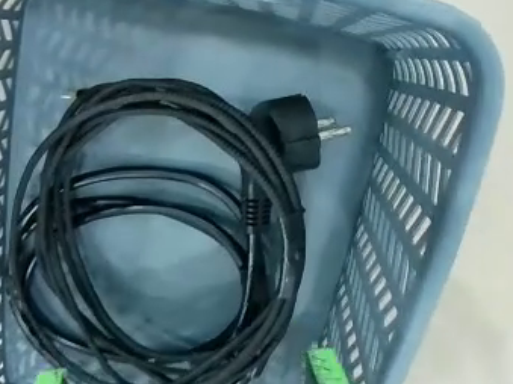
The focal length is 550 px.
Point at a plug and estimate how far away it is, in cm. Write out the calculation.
Location: (289, 123)
Endpoints: (270, 100), (320, 148)
Size in the image = sqrt((320 - 270)^2 + (148 - 100)^2) = 69 px
Real size ≈ 3.2 cm
Distance from the camera = focal length * real size / size in the image = 550 * 3.2 / 69 = 25.5 cm
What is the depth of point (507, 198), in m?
0.270
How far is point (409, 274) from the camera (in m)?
0.178
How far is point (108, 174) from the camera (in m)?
0.296
